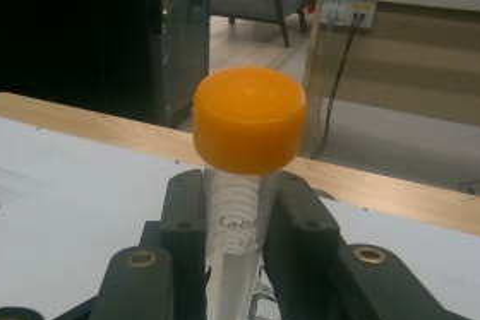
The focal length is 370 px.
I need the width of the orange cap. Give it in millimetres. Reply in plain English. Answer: 17 mm, roughly.
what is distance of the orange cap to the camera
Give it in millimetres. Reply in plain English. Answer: It's 57 mm away.
